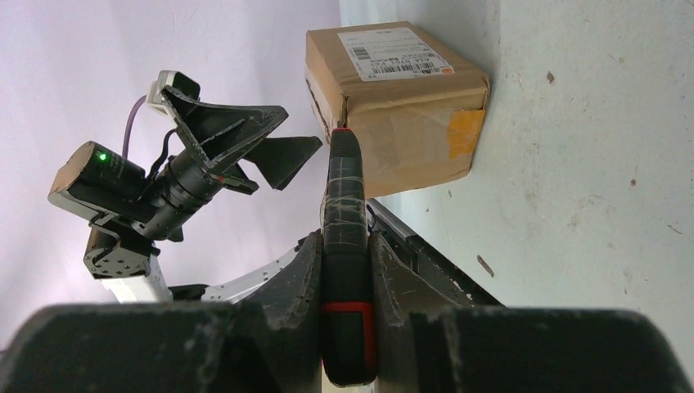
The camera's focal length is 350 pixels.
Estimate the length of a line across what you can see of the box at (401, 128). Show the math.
True size: about 17.1 cm
Opposite edges: (391, 23), (408, 189)
Size in pixels = sqrt((408 - 391)^2 + (189 - 23)^2) = 167 px
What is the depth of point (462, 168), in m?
0.328
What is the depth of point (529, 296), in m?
0.273
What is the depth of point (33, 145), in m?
0.697
